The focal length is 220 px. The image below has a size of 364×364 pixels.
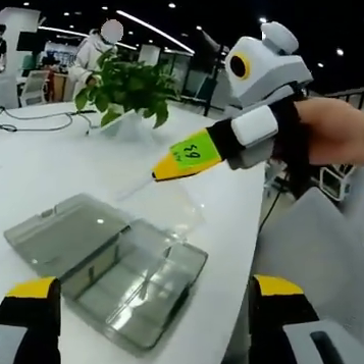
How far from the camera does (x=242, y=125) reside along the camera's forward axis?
0.143 metres

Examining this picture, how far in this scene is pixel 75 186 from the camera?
411mm

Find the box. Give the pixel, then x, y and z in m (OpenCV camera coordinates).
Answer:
(158, 294), at (-0.027, 0.146, 0.252)

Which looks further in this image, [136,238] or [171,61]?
[171,61]

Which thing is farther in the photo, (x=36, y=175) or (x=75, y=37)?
(x=75, y=37)

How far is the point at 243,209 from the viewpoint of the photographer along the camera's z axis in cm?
52.4

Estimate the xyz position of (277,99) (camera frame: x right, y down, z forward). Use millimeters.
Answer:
(78, -65, 151)

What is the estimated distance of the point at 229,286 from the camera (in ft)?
0.969

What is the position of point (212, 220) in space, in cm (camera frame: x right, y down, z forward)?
(6.5, 8.0, 44.3)

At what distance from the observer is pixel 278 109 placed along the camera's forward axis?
0.151 m

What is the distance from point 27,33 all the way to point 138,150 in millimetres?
3627

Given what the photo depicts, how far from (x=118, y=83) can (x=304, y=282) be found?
2.262ft

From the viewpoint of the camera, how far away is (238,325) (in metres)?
0.240

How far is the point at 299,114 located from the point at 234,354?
269mm

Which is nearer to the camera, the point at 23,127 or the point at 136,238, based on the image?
the point at 136,238

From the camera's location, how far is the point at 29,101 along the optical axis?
83.46 inches

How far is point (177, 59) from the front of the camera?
4980 mm

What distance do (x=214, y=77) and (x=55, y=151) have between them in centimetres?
190.7
